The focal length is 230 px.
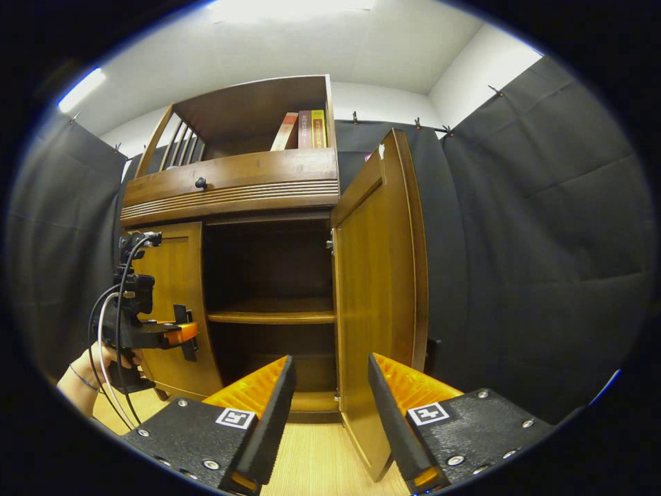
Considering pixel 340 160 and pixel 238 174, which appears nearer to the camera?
pixel 238 174

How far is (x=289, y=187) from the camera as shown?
0.433 meters

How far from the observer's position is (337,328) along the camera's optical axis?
41.5cm

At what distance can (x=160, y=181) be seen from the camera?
0.422 metres

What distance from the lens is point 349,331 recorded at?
33.1 centimetres

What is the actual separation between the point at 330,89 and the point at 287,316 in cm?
75.0

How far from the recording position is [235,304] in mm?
574

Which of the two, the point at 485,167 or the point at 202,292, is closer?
the point at 202,292

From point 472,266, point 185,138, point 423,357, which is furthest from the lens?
point 472,266

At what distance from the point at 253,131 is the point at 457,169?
1.089 meters

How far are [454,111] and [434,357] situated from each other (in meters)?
2.297

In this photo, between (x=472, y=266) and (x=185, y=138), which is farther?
(x=472, y=266)

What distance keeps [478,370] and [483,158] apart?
1192 millimetres

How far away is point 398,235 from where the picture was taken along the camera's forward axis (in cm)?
15.3

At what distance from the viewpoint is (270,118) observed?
77.0cm

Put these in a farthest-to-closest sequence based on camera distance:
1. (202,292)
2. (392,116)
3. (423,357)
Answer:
(392,116)
(202,292)
(423,357)

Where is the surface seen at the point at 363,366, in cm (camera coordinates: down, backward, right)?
(17.5, -24.7, 4.4)

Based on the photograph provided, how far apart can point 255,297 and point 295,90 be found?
909 mm

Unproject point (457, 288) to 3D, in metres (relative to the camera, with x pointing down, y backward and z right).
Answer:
(0.224, -0.943, 0.628)

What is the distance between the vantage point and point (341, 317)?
39.9 cm

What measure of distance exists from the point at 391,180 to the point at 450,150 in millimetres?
1280

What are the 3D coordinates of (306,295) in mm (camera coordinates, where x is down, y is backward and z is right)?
(201, -797, -87)

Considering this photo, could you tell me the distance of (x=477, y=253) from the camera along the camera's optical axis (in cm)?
90.3
